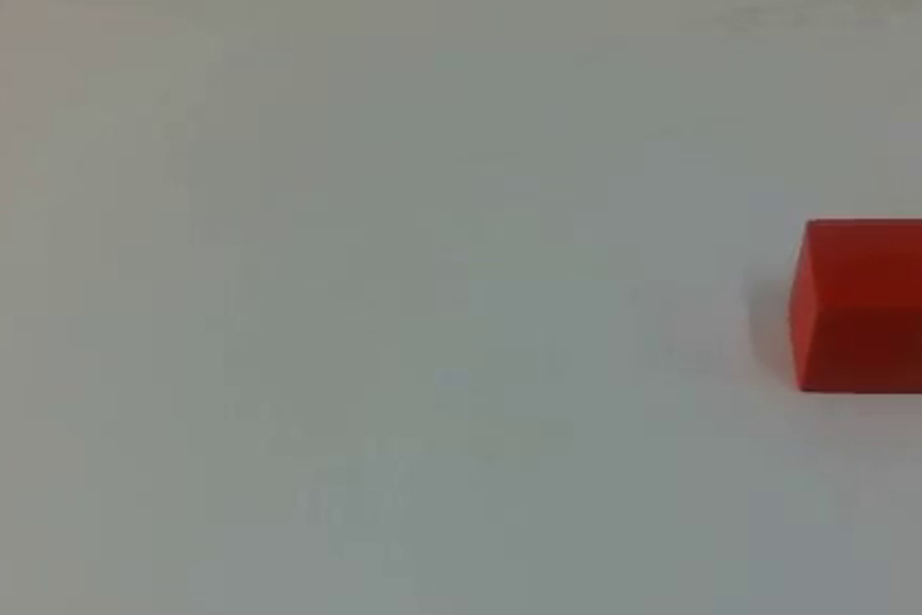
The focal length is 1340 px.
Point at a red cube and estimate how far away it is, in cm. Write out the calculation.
Location: (872, 307)
Edge pixels: (873, 219), (873, 392)
Apparent size = 392 - 219 = 173 px
Actual size: about 6.6 cm
Depth = focal length * actual size / apparent size = 1340 * 6.6 / 173 = 51.1 cm
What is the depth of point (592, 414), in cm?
53.1
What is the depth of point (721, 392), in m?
0.535
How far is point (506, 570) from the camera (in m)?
0.484
